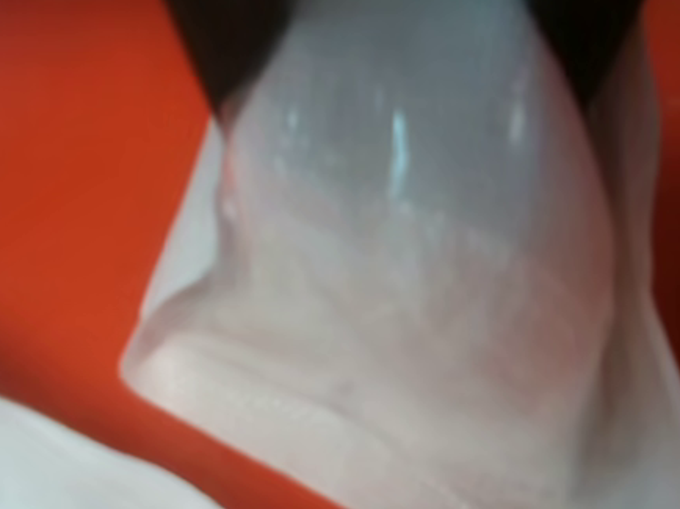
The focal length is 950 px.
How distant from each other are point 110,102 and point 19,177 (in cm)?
1.4

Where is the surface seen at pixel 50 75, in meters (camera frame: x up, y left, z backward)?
(0.022, 0.035, -0.117)

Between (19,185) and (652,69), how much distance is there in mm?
76

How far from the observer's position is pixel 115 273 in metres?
0.104

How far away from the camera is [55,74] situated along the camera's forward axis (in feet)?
0.385

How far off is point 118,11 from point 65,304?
0.041m

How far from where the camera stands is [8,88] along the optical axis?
0.381 feet

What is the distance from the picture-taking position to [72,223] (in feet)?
0.353

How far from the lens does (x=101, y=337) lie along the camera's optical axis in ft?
0.329

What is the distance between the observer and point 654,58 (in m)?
0.117

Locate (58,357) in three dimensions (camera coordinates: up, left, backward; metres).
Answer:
(-0.011, 0.029, -0.100)

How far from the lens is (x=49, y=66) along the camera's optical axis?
0.118 metres

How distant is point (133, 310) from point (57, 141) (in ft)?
0.082

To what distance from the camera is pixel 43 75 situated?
0.117 m

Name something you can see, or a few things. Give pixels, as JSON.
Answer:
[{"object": "puffy white bandage", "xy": [414, 284]}]
